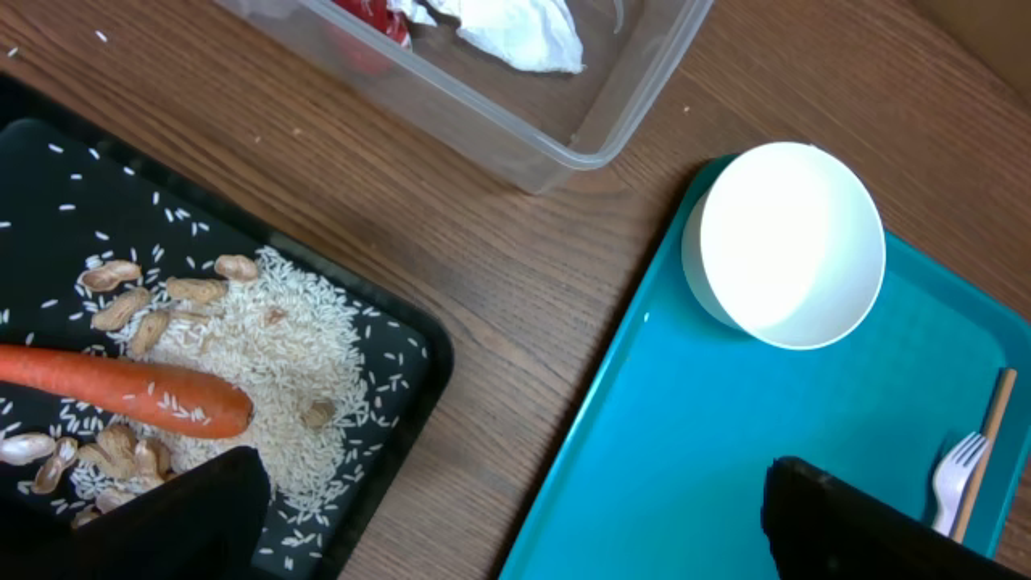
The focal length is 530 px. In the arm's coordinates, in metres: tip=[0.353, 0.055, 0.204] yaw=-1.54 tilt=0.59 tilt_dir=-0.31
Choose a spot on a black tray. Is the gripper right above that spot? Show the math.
Black tray: pixel (49, 240)
Going straight down, the gripper lands at: (437, 384)
Offset right in the image ≈ -0.199 m
Offset up in the image ≈ 0.073 m
Image right, in the arm's axes = (cos(yaw), sin(yaw)) = (cos(-1.54), sin(-1.54)) = (0.031, -1.000)
Image up, in the arm's axes = (-sin(yaw), cos(yaw)) = (1.000, 0.031)
Move = offset right × image right + offset up × image up = -0.199 × (0.031, -1.000) + 0.073 × (1.000, 0.031) = (0.067, 0.201) m
New position = tip + move = (0.353, 0.055) + (0.067, 0.201) = (0.420, 0.256) m
Length of the move = √(0.067² + 0.201²) = 0.212 m
Lined up (within 0.02 m)? 0.212 ≥ 0.02, so no
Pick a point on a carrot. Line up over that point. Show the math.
Carrot: pixel (108, 384)
Going straight down, the gripper lands at: (437, 384)
Offset right in the image ≈ -0.158 m
Offset up in the image ≈ 0.002 m
Image right, in the arm's axes = (cos(yaw), sin(yaw)) = (cos(-1.54), sin(-1.54)) = (0.031, -1.000)
Image up, in the arm's axes = (-sin(yaw), cos(yaw)) = (1.000, 0.031)
Move = offset right × image right + offset up × image up = -0.158 × (0.031, -1.000) + 0.002 × (1.000, 0.031) = (-0.003, 0.158) m
New position = tip + move = (0.353, 0.055) + (-0.003, 0.158) = (0.350, 0.213) m
Length of the move = √((-0.003)² + 0.158²) = 0.158 m
Lined up to begin with (within 0.02 m)? 0.158 ≥ 0.02, so no
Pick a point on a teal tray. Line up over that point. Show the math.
Teal tray: pixel (706, 403)
Going straight down, the gripper lands at: (437, 384)
Offset right in the image ≈ 0.171 m
Offset up in the image ≈ -0.014 m
Image right, in the arm's axes = (cos(yaw), sin(yaw)) = (cos(-1.54), sin(-1.54)) = (0.031, -1.000)
Image up, in the arm's axes = (-sin(yaw), cos(yaw)) = (1.000, 0.031)
Move = offset right × image right + offset up × image up = 0.171 × (0.031, -1.000) + (-0.014) × (1.000, 0.031) = (-0.009, -0.171) m
New position = tip + move = (0.353, 0.055) + (-0.009, -0.171) = (0.344, -0.116) m
Length of the move = √((-0.009)² + (-0.171)²) = 0.171 m
Lined up to begin with (within 0.02 m)? 0.171 ≥ 0.02, so no
